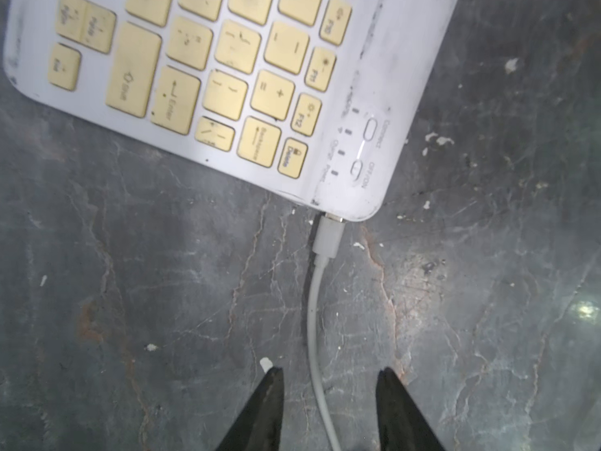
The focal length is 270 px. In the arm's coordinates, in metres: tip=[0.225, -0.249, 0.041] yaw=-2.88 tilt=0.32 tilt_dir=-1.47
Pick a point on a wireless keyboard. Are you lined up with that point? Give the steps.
Wireless keyboard: at (267, 75)
Going straight down, the gripper lands at: (327, 324)
Error right in the image ≈ -0.023 m
Error up in the image ≈ 0.100 m
Image right, in the arm's axes = (cos(yaw), sin(yaw)) = (cos(-2.88), sin(-2.88)) = (-0.966, -0.259)
Image up, in the arm's axes = (-sin(yaw), cos(yaw)) = (0.259, -0.966)
Move = error right * image right + error up * image up = -0.023 * (-0.966, -0.259) + 0.100 * (0.259, -0.966) = (0.048, -0.091) m
Target = tip + move = (0.225, -0.249) + (0.048, -0.091) = (0.273, -0.340) m
Length of the move = sqrt(0.048^2 + (-0.091)^2) = 0.103 m
Lined up (within 0.02 m)? 0.103 >= 0.02, so no
